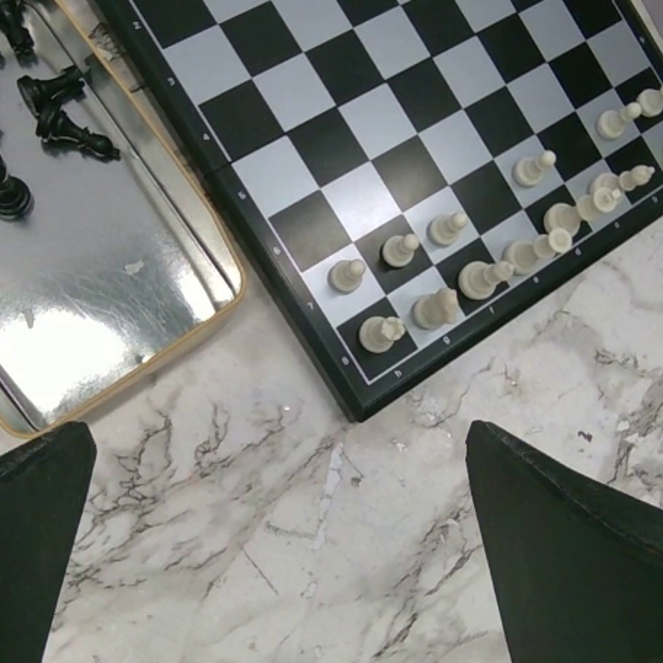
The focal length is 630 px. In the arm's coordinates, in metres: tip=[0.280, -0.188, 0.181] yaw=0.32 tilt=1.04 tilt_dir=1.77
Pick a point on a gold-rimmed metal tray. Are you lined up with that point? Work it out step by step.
Gold-rimmed metal tray: pixel (79, 276)
Spot straight below the gripper: (218, 445)
Offset right in the picture ≈ -0.068 m
Offset up in the picture ≈ 0.078 m
Picture right, in the arm's axes = (cos(yaw), sin(yaw)) = (cos(0.32), sin(0.32)) = (0.949, 0.315)
Picture up, in the arm's axes = (-sin(yaw), cos(yaw)) = (-0.315, 0.949)
Move = offset right × picture right + offset up × picture up = -0.068 × (0.949, 0.315) + 0.078 × (-0.315, 0.949) = (-0.089, 0.053) m
Target = tip + move = (0.280, -0.188) + (-0.089, 0.053) = (0.191, -0.135) m
Length of the move = √((-0.089)² + 0.053²) = 0.104 m
Lined up (within 0.02 m)? 0.104 ≥ 0.02, so no
